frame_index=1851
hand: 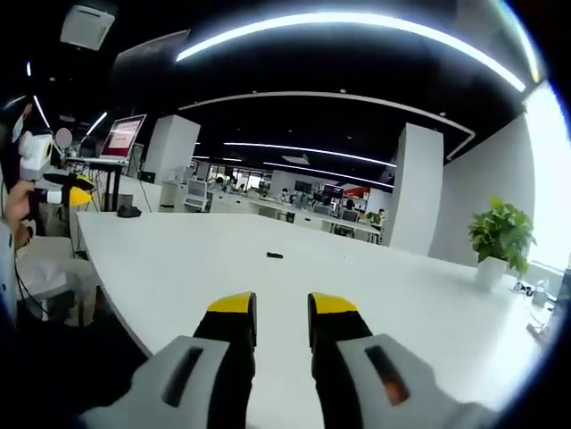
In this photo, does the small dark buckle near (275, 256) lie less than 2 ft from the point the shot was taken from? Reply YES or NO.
YES
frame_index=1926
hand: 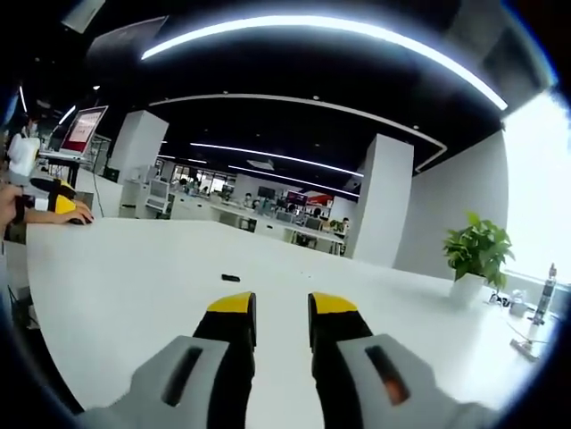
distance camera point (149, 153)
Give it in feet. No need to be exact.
Looks like 13 ft.
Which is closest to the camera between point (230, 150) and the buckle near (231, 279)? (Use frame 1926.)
That would be the buckle near (231, 279).
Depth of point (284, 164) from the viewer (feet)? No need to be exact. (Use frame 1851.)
About 16 ft from the camera.
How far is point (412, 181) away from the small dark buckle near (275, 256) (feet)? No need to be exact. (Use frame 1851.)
My estimate is 10 ft.
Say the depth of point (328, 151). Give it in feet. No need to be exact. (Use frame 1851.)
Roughly 15 ft.
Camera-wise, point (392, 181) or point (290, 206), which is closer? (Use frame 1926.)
Looks like point (392, 181).
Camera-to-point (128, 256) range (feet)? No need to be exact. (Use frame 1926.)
1 ft, roughly.
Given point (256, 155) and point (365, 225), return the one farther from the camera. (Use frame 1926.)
Point (256, 155), it's more distant.
